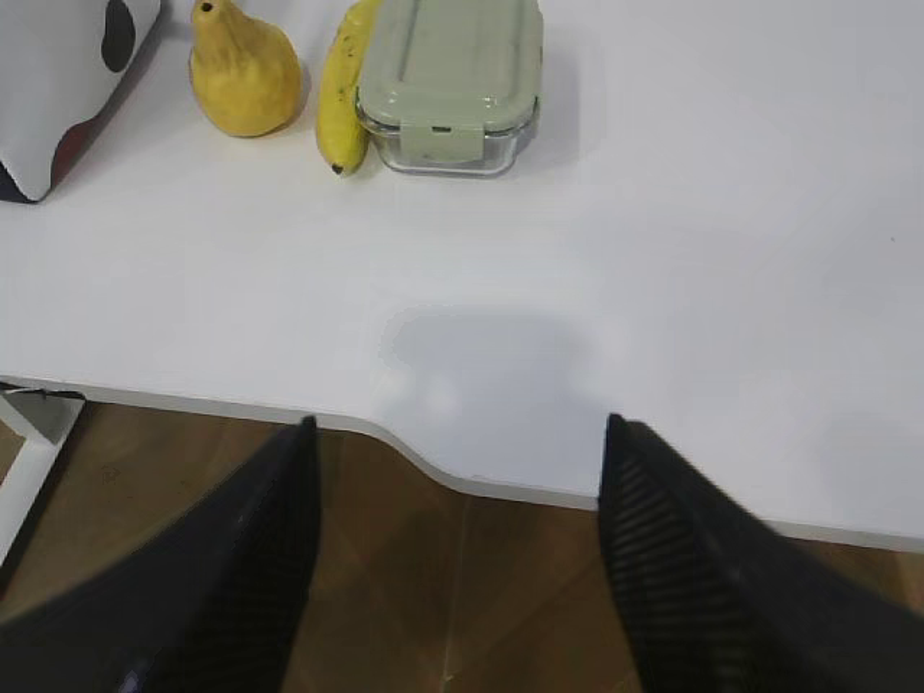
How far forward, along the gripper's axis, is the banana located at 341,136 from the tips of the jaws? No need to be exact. The banana located at 341,136: 345 mm.
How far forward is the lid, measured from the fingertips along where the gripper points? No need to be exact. Around 345 mm to go.
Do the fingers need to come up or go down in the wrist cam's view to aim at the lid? In the picture, up.
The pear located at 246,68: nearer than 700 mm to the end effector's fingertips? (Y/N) Y
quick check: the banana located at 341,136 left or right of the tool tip Confirmed: left.
